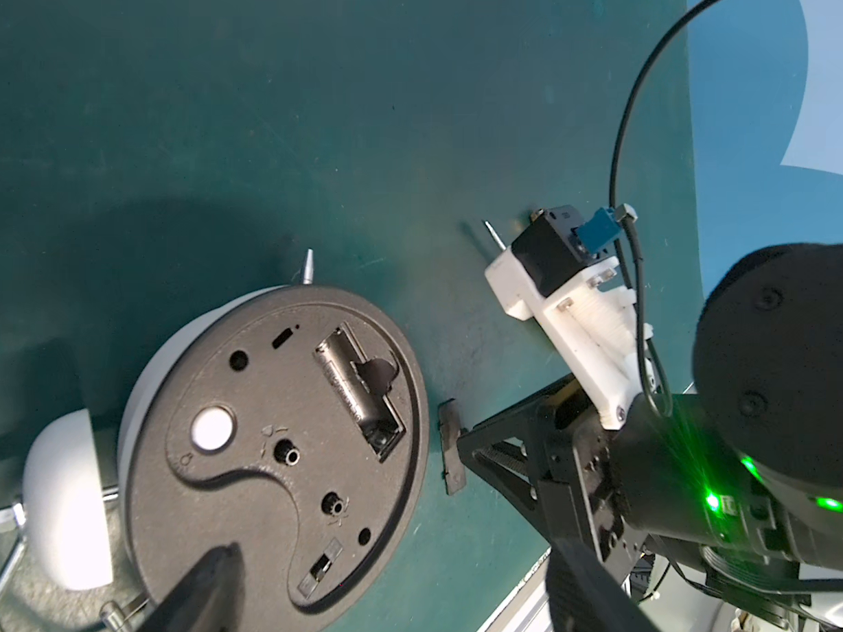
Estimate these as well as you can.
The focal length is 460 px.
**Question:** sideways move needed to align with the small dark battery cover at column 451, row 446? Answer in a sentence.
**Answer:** The left/right gap between the gripper fingers and the small dark battery cover measures 3 cm right.

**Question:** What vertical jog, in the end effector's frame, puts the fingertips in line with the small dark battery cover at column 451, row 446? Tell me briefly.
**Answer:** Go 12 cm down.

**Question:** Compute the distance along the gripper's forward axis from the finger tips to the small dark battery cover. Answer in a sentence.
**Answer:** Ignoring sideways offset, the small dark battery cover is ahead of the fingertips along the gripper's axis by 15 cm.

